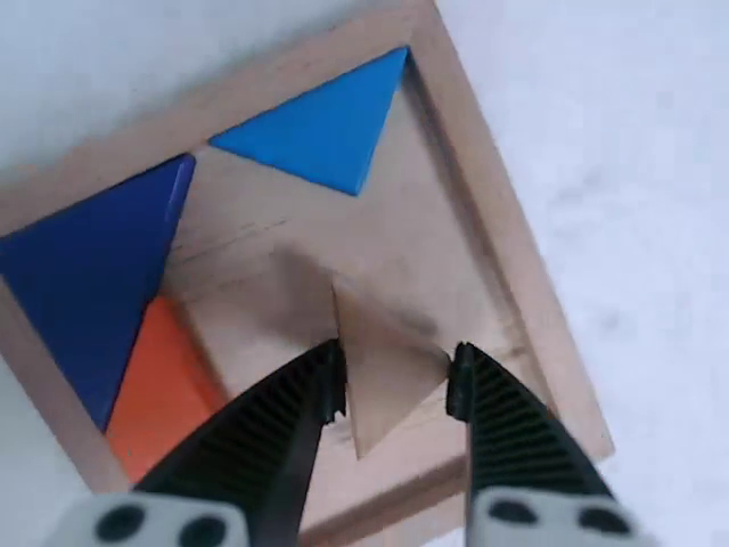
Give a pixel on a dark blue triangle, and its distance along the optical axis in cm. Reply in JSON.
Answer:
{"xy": [91, 275], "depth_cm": 12.4}

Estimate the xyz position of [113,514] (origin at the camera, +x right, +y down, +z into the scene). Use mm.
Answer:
(-34, 34, 71)

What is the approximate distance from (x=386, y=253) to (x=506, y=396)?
0.171ft

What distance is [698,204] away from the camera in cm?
16.2

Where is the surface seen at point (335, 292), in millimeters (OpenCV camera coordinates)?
(-6, 7, 137)

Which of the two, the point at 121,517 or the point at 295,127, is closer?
the point at 121,517

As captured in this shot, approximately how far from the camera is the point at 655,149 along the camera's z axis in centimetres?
15.6

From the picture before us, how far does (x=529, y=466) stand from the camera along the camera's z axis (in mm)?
84

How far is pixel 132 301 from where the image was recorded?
0.411ft

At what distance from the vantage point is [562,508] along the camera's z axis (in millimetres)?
73

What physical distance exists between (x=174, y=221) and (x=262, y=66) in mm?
43

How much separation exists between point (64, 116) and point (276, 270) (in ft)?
0.207

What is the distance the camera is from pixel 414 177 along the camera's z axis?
0.138m

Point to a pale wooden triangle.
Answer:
[383, 392]

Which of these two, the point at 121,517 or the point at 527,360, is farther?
the point at 527,360

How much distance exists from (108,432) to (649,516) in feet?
0.566

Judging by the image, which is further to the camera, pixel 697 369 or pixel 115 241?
pixel 697 369

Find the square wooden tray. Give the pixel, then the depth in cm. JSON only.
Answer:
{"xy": [513, 251], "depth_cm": 14.3}

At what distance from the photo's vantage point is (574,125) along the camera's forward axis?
151 mm

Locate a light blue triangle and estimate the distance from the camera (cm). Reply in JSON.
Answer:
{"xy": [325, 125], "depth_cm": 12.8}

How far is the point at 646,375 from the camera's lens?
6.60 inches
